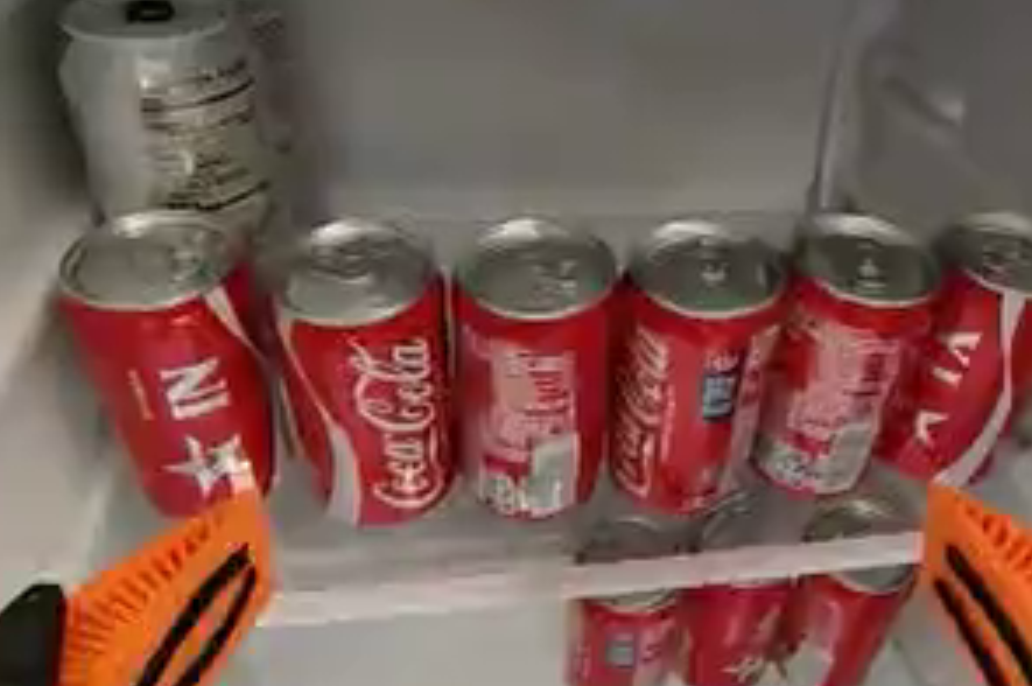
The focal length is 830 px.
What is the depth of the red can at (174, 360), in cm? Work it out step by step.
Physical span: about 5.0 cm
Endpoints: (97, 386), (250, 335)
Span in pixels = sqrt((250 - 97)^2 + (386 - 335)^2) = 161 px
Distance from the camera = focal length * physical span / span in pixels = 830 * 5.0 / 161 = 25.8 cm
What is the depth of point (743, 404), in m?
0.291
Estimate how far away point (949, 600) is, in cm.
16.9
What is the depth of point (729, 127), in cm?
51.3
